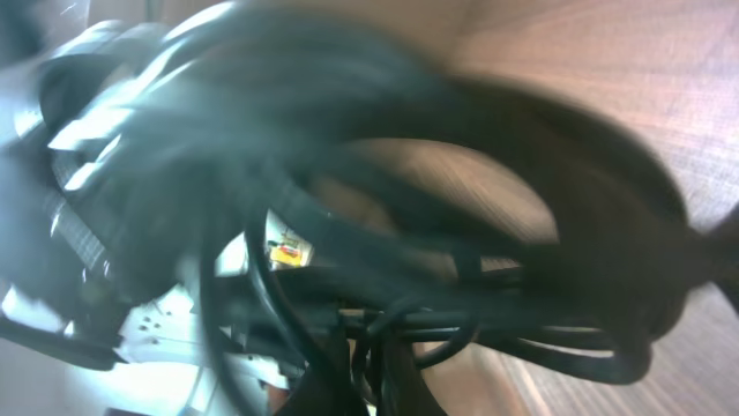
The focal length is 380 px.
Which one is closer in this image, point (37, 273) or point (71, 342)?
point (37, 273)

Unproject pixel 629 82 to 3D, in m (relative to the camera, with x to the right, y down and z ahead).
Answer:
(0.239, -0.113, 0.335)

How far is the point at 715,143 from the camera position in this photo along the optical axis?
25.0 cm

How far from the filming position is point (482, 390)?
1.205ft

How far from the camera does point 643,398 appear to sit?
235 millimetres

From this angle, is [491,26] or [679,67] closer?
[679,67]

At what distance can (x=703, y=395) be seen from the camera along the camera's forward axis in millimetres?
209

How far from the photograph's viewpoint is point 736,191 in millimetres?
230

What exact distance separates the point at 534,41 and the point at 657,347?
1.406 ft

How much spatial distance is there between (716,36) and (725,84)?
4.8 cm

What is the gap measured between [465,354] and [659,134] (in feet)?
0.90

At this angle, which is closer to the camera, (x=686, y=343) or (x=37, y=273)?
(x=37, y=273)

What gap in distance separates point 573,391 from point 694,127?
0.21m

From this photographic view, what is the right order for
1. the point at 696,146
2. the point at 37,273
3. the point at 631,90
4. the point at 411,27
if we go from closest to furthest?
the point at 37,273 → the point at 696,146 → the point at 631,90 → the point at 411,27

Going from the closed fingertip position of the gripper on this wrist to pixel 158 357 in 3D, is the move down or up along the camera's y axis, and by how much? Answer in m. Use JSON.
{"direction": "down", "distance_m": 0.131}

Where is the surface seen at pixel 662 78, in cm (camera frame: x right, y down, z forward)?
(24.6, -10.7, 30.7)

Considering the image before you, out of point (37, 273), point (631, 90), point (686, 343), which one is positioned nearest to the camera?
point (37, 273)

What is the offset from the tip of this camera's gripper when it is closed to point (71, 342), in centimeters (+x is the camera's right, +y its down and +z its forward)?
(-31.4, 11.0, 30.1)

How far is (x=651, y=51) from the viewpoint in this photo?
1.071 feet

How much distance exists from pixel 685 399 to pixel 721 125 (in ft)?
0.59

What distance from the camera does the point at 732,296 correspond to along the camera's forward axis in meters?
0.21

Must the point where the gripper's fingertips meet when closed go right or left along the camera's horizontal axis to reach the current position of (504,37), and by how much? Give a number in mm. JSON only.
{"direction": "right", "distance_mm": 228}

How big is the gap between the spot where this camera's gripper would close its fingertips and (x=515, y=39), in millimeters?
603

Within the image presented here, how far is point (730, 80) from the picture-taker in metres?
0.26

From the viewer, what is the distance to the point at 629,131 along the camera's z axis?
0.32m

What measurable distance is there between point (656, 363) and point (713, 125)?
166 mm

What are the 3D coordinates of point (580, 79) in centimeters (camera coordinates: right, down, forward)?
(23.1, -13.8, 40.0)
